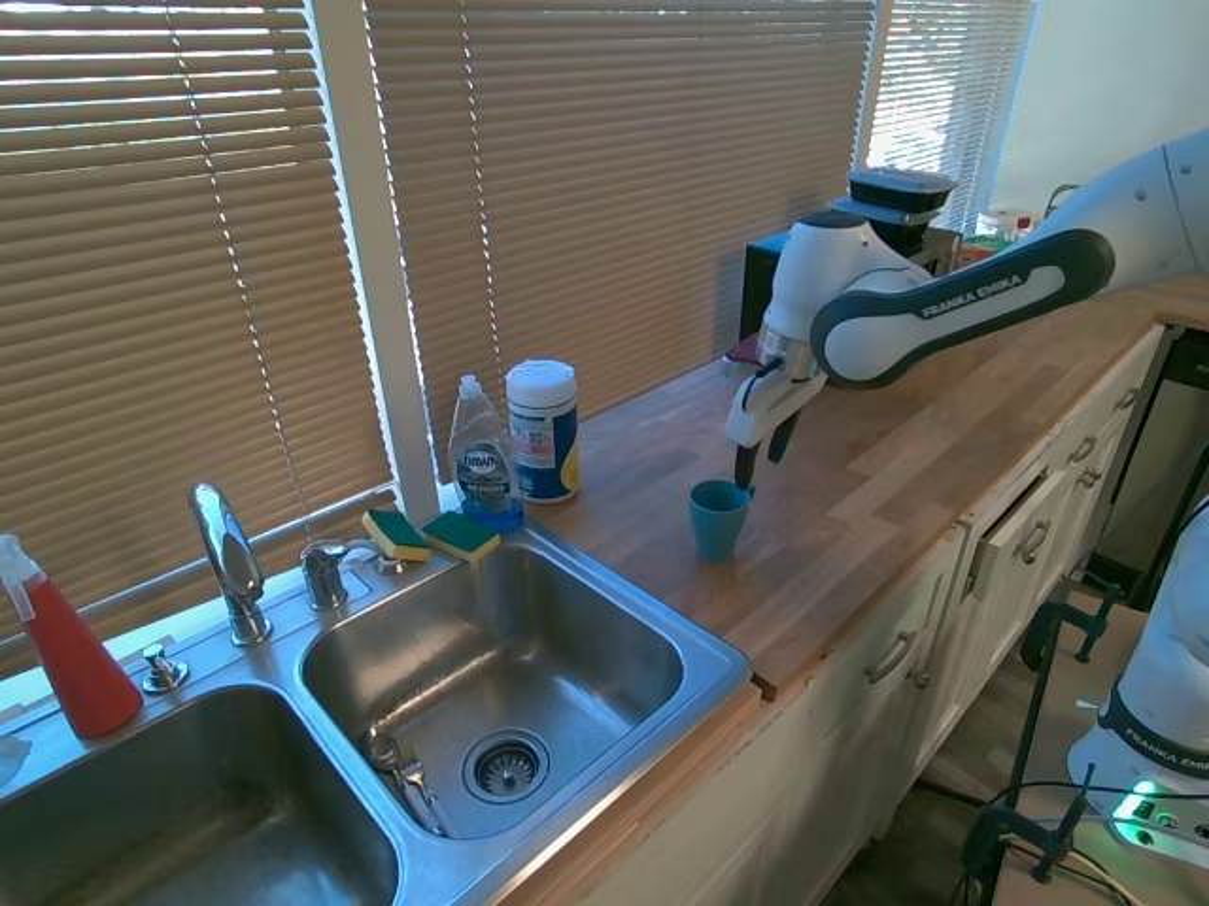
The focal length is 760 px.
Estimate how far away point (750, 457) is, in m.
0.938
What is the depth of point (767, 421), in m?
0.897
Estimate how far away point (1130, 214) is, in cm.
61.8
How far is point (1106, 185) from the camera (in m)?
0.636
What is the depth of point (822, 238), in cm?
78.5
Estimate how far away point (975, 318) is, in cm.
67.5
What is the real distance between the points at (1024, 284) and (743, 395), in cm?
29.7
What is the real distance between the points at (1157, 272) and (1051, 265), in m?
0.092
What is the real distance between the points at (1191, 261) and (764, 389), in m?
0.389
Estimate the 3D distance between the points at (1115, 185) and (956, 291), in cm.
14.3
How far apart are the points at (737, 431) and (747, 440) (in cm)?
1.5
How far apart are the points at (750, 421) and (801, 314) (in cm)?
13.0
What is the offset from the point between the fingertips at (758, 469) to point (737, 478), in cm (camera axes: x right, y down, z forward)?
-3.4, 1.1, -3.6
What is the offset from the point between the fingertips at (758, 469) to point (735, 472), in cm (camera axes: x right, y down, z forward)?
-3.7, 0.4, -4.0
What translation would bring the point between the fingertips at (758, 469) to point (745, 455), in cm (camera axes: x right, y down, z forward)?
-3.1, -1.8, -7.0
